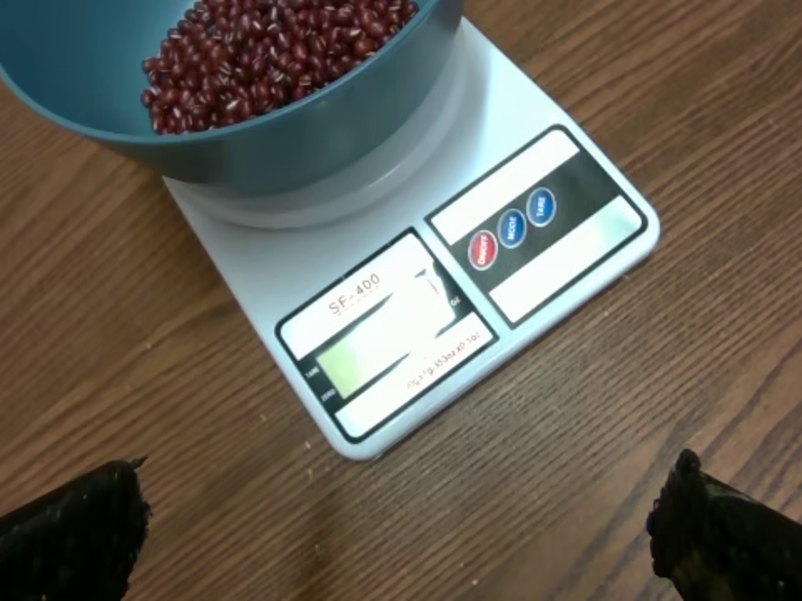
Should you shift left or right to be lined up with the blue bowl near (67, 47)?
left
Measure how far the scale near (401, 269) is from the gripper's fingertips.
12.4 centimetres
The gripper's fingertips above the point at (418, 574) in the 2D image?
yes
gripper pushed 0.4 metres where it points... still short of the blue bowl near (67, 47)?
no
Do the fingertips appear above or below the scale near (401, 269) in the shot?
below
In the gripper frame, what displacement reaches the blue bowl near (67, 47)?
left 12.6 centimetres; up 6.9 centimetres; forward 14.8 centimetres
